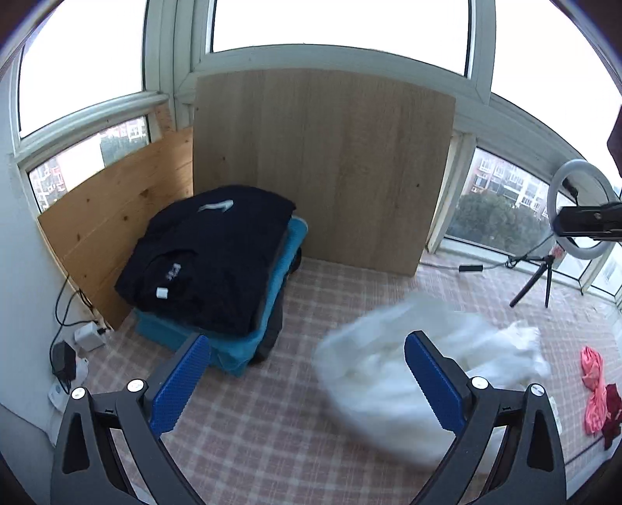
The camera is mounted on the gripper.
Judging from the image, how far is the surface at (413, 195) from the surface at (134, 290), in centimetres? 54.4 cm
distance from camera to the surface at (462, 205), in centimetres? 57.4 cm
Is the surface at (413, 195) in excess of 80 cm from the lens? no
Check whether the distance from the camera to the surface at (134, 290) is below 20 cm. no
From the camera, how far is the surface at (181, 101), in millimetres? 450 mm
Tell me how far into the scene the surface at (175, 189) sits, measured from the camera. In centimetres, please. 51.1 cm
